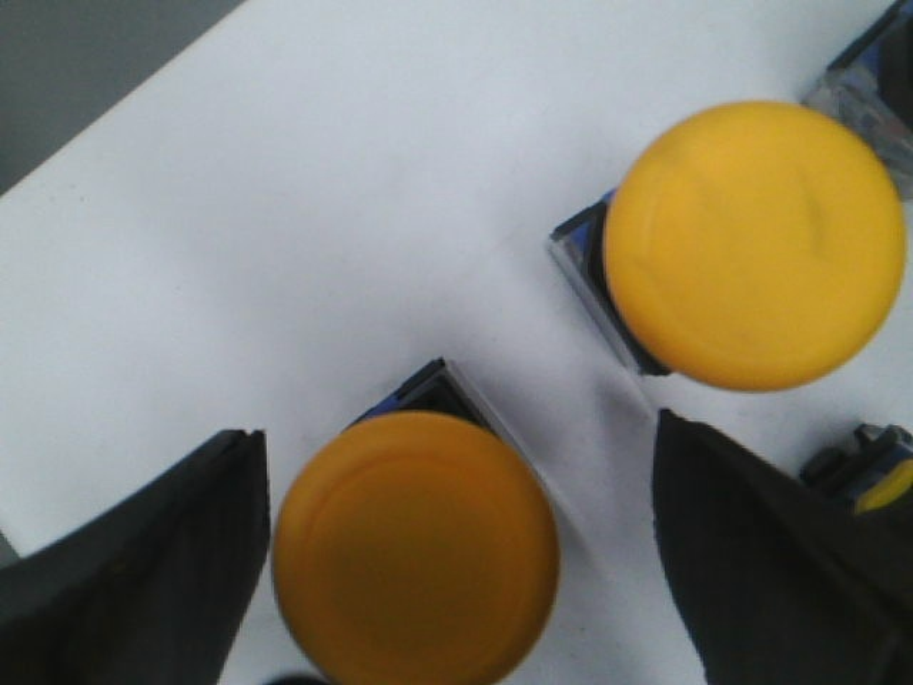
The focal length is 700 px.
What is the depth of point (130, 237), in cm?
17.0
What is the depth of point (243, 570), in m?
0.106
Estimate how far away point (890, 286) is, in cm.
9.1
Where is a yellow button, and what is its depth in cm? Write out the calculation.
Position in the image: (412, 550)
Endpoints: (304, 652), (528, 468)
Size in the image = √((528 − 304)² + (652 − 468)²) = 290 px
Real size ≈ 3.8 cm
Depth = focal length × real size / size in the image = 700 × 3.8 / 290 = 9.2 cm
